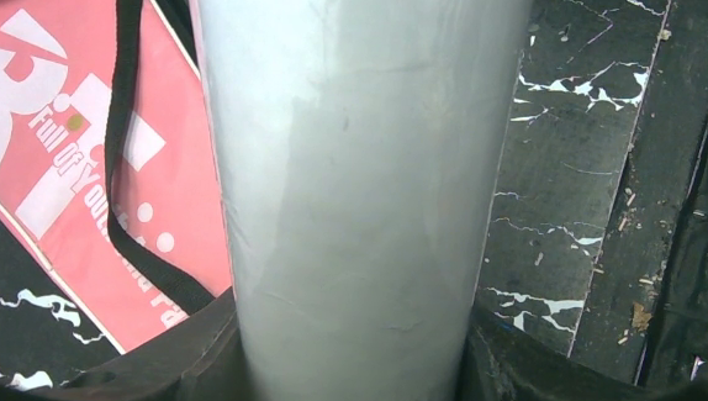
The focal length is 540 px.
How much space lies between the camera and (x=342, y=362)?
85 mm

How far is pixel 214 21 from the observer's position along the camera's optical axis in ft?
0.234

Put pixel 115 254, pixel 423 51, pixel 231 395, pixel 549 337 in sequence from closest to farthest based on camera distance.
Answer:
pixel 423 51 → pixel 231 395 → pixel 549 337 → pixel 115 254

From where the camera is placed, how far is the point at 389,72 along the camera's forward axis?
0.220 ft

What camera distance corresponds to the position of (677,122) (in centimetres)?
27.9

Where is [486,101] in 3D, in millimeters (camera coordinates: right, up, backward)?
(19, 14, -75)

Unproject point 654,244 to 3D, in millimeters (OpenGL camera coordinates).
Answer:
(154, -23, -269)

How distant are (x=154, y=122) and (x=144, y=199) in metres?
0.049

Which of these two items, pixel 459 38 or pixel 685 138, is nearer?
pixel 459 38

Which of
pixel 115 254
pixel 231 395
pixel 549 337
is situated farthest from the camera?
pixel 115 254

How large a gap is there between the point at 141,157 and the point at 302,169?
0.287 meters

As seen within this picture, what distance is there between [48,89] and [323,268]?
0.356 m

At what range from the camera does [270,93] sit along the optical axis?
70 mm

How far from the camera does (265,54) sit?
6.8 centimetres

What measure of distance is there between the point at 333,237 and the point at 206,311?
45 millimetres

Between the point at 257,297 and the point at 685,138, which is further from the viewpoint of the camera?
the point at 685,138

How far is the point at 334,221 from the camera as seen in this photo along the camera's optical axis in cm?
7.5

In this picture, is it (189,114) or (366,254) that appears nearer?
(366,254)

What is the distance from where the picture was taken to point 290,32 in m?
0.066

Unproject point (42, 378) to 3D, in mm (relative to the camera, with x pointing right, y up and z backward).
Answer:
(-194, -111, -329)

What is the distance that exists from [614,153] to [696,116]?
0.154 feet

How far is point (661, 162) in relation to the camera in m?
0.277

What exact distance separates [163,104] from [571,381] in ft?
1.032
